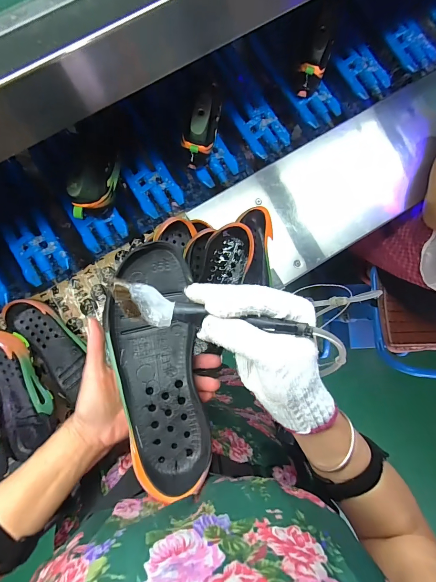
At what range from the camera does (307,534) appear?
0.202 meters

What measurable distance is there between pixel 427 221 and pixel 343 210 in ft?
2.346

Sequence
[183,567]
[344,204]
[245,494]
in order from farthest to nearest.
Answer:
1. [344,204]
2. [245,494]
3. [183,567]

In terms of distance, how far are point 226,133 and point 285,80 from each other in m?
0.220

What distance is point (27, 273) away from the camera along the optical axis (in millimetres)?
641

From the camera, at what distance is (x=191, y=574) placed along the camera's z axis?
17.1 cm

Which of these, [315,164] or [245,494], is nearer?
[245,494]

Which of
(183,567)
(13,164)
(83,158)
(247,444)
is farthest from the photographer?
(13,164)

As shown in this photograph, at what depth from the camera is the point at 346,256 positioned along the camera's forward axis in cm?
114.1

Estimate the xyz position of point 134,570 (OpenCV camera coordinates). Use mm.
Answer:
(-47, 158, 175)

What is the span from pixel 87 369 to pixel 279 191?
0.987m

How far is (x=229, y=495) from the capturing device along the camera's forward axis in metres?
0.244

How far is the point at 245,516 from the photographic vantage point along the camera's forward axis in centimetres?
21.6

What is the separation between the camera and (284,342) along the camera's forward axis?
248 mm

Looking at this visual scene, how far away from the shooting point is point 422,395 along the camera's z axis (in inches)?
63.85

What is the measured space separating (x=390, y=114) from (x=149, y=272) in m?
0.927

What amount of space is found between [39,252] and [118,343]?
0.434 meters

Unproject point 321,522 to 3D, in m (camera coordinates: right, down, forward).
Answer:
(0.075, 0.167, 0.224)

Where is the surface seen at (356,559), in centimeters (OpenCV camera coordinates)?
(8.9, 17.2, 19.8)

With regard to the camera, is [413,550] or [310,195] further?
[310,195]

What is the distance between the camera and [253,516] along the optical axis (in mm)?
215

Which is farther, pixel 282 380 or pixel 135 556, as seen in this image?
pixel 282 380

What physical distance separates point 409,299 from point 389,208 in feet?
1.475
